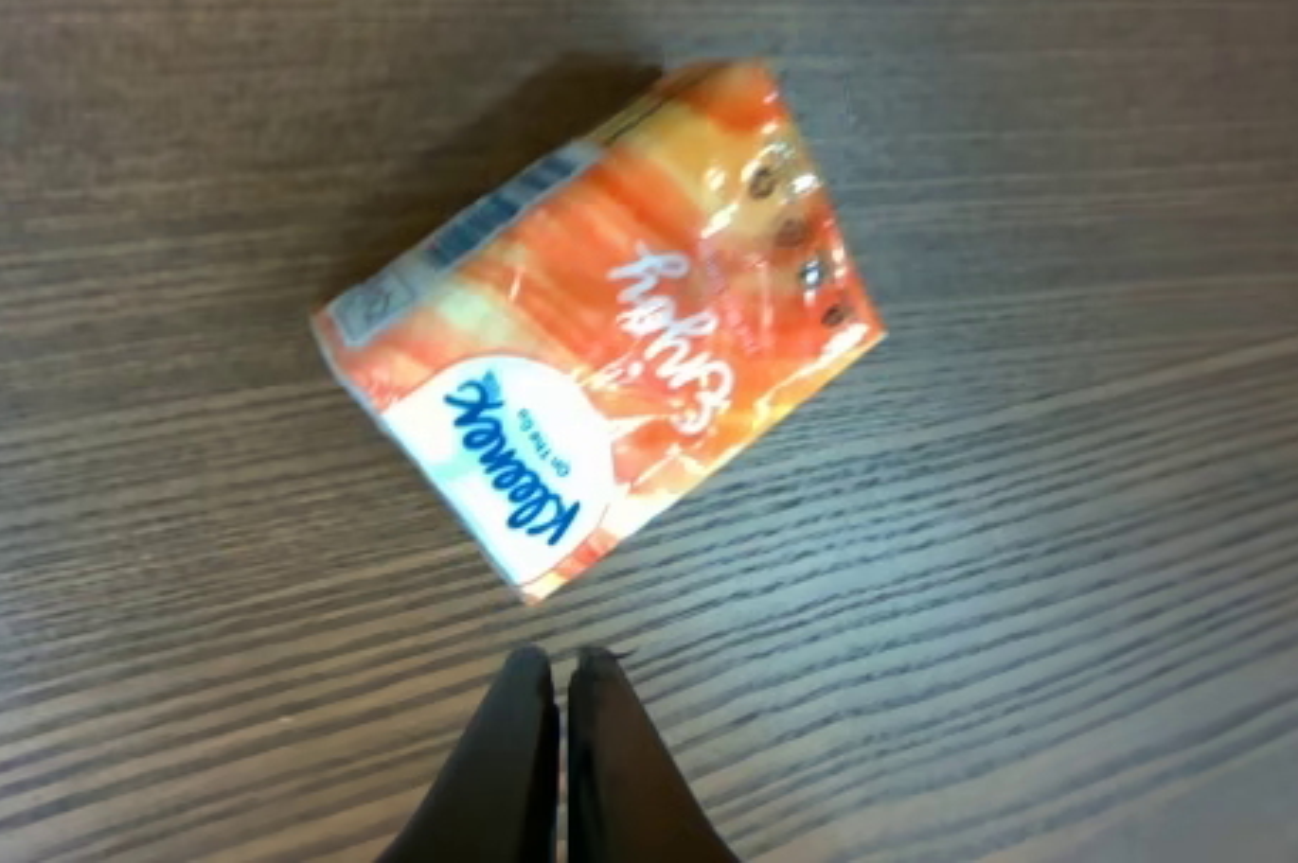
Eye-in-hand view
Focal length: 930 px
Can I get the width of the orange tissue pack seen at (x=600, y=327)? Answer in cm.

around 7.2cm

need distance the orange tissue pack seen at (x=600, y=327) to the wooden table seen at (x=1, y=97)
Answer in cm.

around 8.7cm

please estimate depth for the wooden table seen at (x=1, y=97)
Answer in cm.

around 12.3cm

